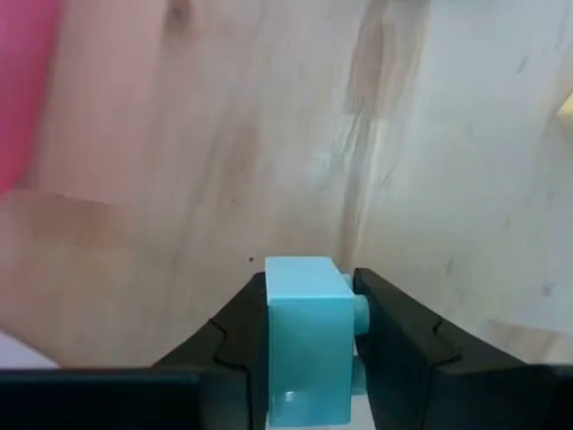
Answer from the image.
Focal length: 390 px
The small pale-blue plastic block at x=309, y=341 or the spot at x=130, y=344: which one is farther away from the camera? the spot at x=130, y=344
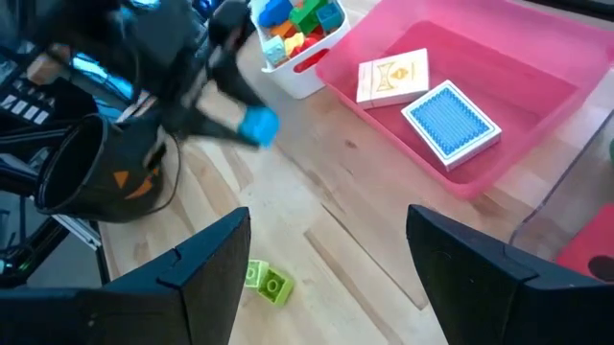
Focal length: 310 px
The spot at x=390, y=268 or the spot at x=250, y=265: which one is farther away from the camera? the spot at x=250, y=265
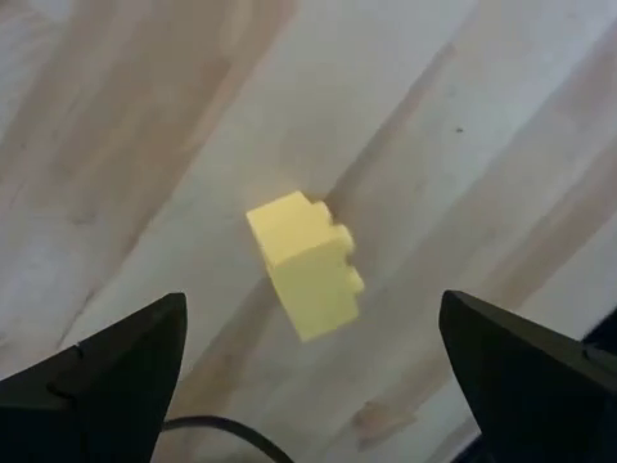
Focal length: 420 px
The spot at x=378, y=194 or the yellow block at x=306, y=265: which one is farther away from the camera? the spot at x=378, y=194
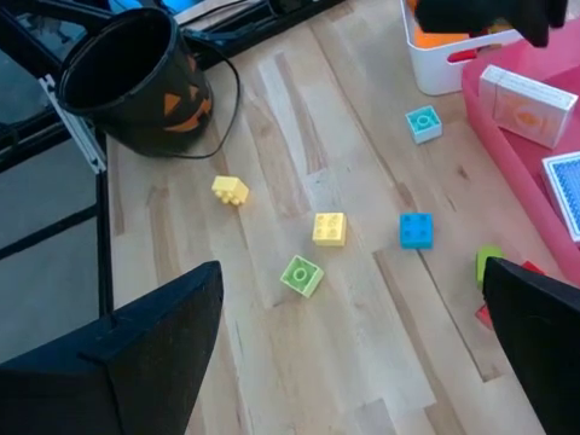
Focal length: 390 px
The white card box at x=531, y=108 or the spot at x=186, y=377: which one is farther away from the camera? the white card box at x=531, y=108
